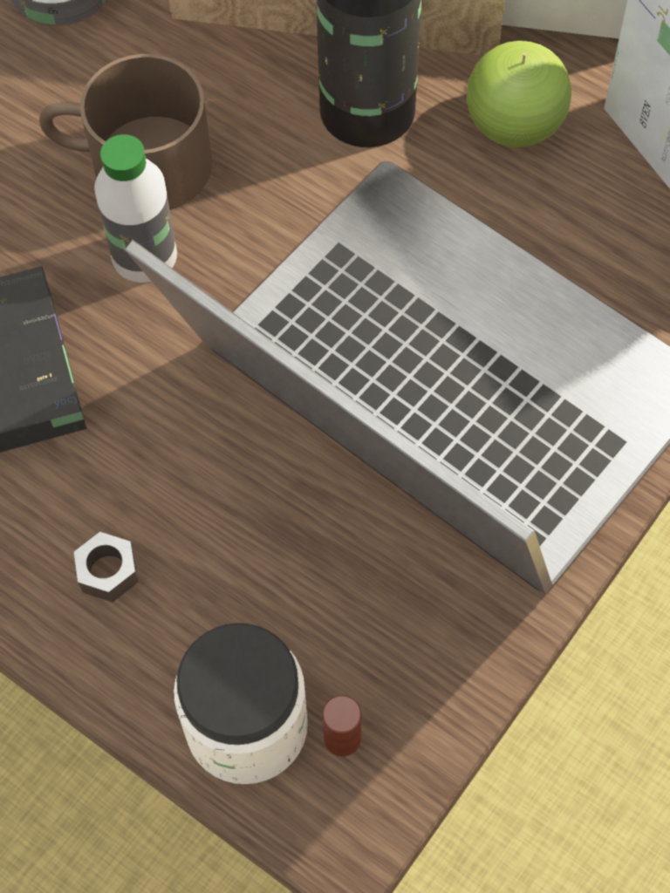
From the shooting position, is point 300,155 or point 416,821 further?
point 300,155

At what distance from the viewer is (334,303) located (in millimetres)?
1191

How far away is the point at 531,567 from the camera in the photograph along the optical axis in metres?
1.006

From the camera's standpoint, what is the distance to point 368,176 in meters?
1.242

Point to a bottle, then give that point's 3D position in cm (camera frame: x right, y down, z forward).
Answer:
(133, 206), at (-14.0, -16.8, 113.3)

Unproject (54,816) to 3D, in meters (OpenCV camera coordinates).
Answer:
(-0.297, 0.392, 1.718)

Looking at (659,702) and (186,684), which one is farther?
(659,702)

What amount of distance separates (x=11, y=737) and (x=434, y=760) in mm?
824

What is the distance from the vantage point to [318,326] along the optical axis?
1.184 metres

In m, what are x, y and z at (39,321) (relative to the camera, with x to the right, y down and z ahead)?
(-0.213, -0.090, 1.170)

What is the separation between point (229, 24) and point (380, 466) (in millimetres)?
441

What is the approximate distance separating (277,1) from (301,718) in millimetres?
596

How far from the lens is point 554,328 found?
1181 mm

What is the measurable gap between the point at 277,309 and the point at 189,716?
34.6 cm

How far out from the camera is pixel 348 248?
1.214 meters

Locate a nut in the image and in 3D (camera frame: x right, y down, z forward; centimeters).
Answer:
(99, 551), at (-16.1, 7.2, 110.8)

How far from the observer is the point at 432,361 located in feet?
3.839

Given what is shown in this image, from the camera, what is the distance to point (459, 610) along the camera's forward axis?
1098 mm

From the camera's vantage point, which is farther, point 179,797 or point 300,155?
point 300,155
